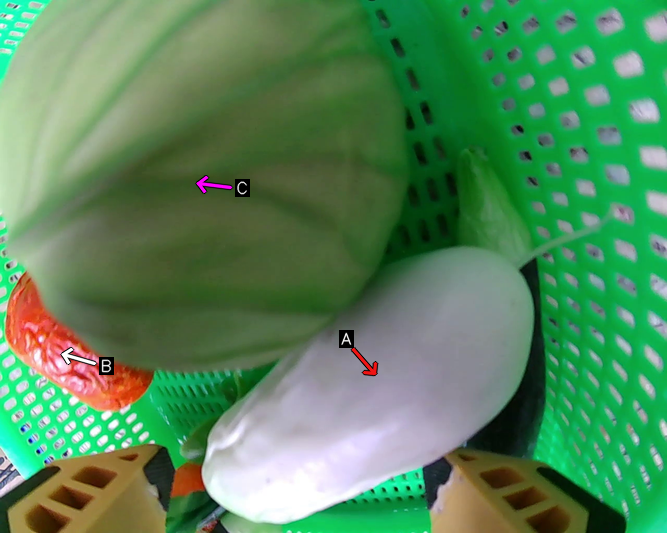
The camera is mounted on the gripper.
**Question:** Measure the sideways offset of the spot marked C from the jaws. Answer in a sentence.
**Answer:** Seen from the wrist camera, the spot marked C is offset from the fingertips by 20 millimeters to the left.

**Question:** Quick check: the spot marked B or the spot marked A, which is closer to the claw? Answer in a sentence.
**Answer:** From the fingertips, the nearer of the spot marked B and the spot marked A is the spot marked A.

